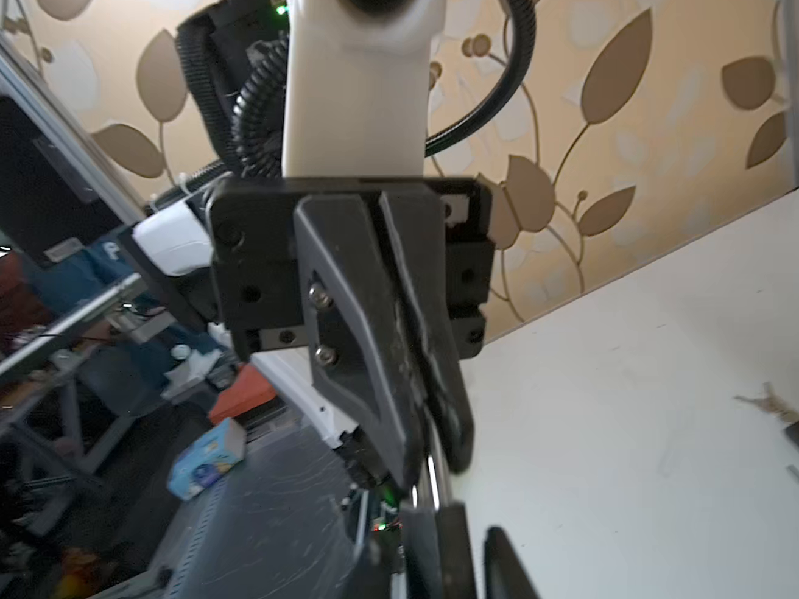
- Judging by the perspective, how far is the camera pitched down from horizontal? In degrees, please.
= 23
